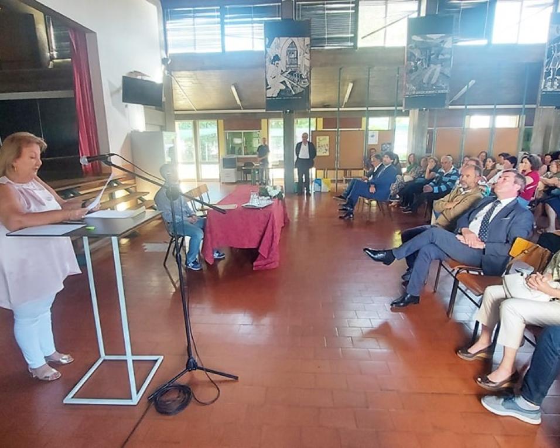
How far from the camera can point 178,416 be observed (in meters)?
1.83

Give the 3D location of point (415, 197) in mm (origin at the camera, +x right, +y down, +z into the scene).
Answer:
(2591, -515, 6770)

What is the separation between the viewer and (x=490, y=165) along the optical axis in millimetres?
6641

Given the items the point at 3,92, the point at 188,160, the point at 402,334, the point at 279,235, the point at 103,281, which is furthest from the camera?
the point at 188,160

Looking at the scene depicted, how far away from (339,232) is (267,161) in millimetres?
6335

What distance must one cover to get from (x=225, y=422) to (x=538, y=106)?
896 centimetres

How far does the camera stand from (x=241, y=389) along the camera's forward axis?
2012 millimetres

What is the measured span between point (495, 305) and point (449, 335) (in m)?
0.58

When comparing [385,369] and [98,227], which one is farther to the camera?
[385,369]

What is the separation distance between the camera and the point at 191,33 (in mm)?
8703

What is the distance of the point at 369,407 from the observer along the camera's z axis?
1873mm

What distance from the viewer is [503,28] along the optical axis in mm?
8258

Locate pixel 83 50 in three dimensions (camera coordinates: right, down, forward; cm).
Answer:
(-310, -274, 558)

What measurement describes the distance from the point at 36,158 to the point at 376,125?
490 inches

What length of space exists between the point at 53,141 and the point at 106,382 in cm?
610

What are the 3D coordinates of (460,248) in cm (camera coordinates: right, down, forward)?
(143, 19, 281)

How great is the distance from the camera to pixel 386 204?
720 cm

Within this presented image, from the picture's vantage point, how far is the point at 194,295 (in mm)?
3277

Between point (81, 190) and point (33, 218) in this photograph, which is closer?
point (33, 218)

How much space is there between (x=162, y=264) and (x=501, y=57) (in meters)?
8.91

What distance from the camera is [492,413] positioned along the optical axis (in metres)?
1.83

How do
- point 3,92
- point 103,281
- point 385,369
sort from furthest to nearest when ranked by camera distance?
point 3,92 → point 103,281 → point 385,369

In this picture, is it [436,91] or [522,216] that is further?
[436,91]
